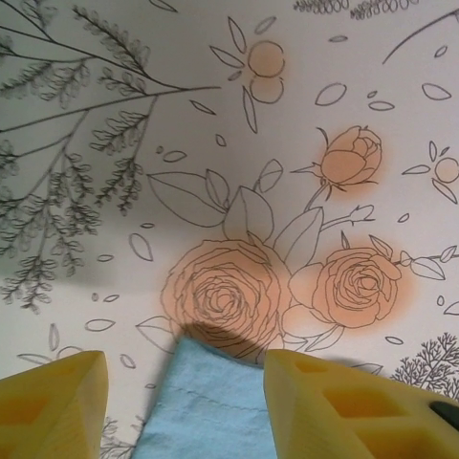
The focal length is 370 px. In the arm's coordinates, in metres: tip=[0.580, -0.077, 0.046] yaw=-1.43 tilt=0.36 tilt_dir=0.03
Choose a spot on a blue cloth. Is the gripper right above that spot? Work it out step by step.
Blue cloth: at (209, 415)
Going straight down, the gripper lands at: (183, 333)
Gap right in the image ≈ 0.008 m
Gap up in the image ≈ -0.027 m
Image right, in the arm's axes = (cos(yaw), sin(yaw)) = (cos(-1.43), sin(-1.43)) = (0.140, -0.990)
Image up, in the arm's axes = (-sin(yaw), cos(yaw)) = (0.990, 0.140)
Move = gap right × image right + gap up × image up = 0.008 × (0.140, -0.990) + (-0.027) × (0.990, 0.140) = (-0.026, -0.012) m
New position = tip + move = (0.580, -0.077) + (-0.026, -0.012) = (0.554, -0.089) m
Distance to move = √((-0.026)² + (-0.012)²) = 0.029 m
Lined up (within 0.02 m)? 0.029 ≥ 0.02, so no
